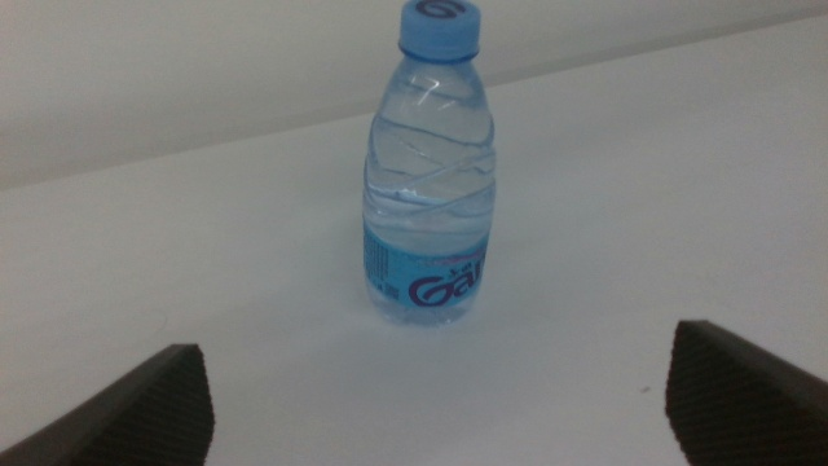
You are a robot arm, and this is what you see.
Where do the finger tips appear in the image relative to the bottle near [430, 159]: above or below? below
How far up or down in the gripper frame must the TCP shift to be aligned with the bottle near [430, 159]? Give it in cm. 0.5 up
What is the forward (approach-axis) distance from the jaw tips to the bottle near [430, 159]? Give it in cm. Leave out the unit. 15.3
